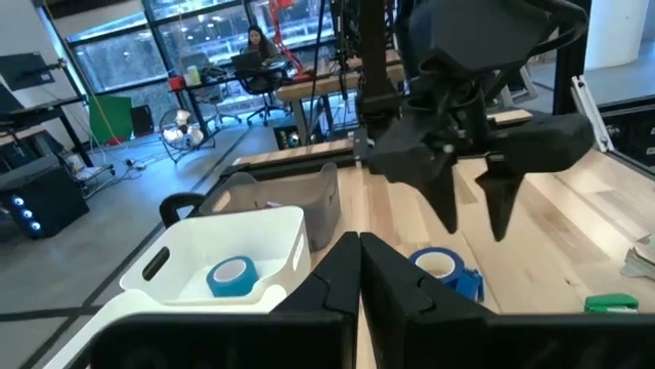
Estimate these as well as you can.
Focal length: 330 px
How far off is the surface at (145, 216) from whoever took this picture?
It's about 282.0 centimetres away.
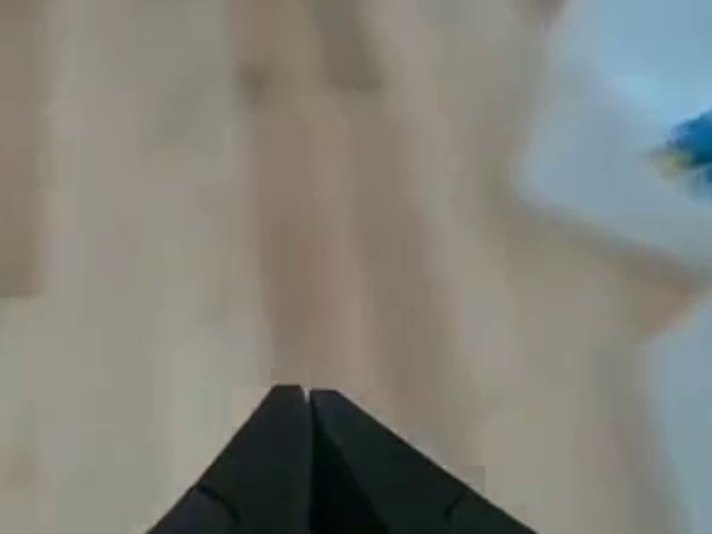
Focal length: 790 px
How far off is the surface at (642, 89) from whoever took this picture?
It's about 44.3 centimetres away.
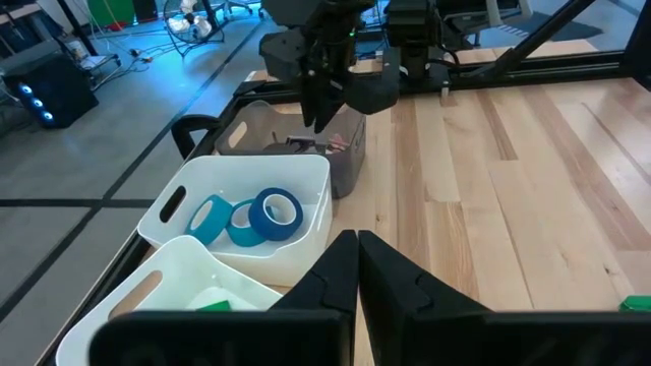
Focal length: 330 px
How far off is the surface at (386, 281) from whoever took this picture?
It's about 7.2 centimetres away.
